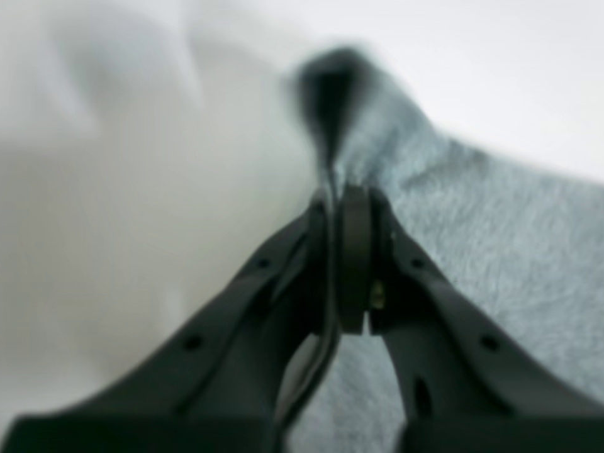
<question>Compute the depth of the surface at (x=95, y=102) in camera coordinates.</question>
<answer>~12.2 cm</answer>
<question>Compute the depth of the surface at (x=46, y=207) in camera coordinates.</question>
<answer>~11.6 cm</answer>
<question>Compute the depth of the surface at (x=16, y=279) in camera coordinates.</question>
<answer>~11.3 cm</answer>
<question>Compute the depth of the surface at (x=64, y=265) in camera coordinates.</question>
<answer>~11.6 cm</answer>
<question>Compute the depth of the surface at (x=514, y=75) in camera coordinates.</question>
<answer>~18.2 cm</answer>
